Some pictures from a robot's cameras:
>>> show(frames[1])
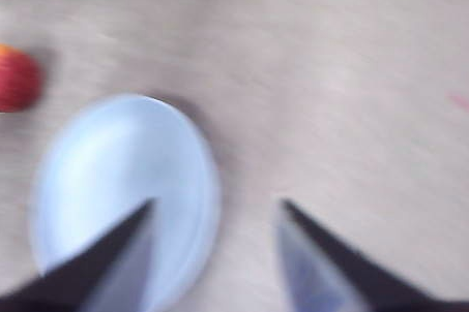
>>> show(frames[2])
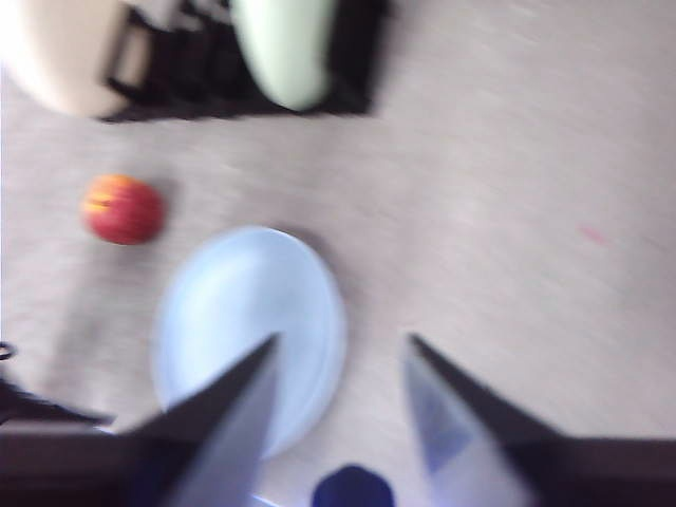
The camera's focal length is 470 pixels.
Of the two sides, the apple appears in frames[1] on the left.
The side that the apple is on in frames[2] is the left.
